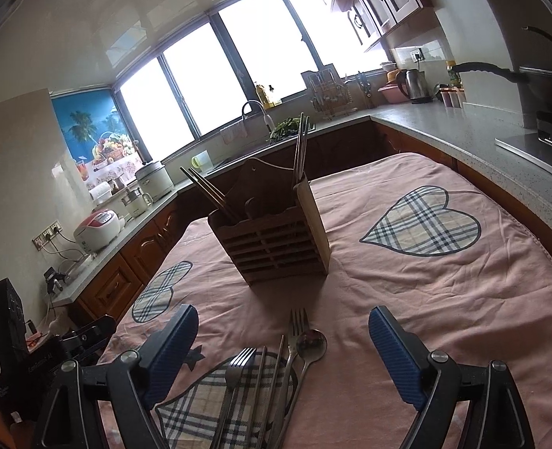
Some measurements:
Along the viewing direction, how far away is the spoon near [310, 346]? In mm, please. 231 mm
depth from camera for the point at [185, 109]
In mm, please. 2093 mm
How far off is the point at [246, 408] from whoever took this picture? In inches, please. 7.9 in
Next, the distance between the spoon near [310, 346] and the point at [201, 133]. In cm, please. 238.7 cm
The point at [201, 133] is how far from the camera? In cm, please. 222.3 cm
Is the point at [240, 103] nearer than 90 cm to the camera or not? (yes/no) No
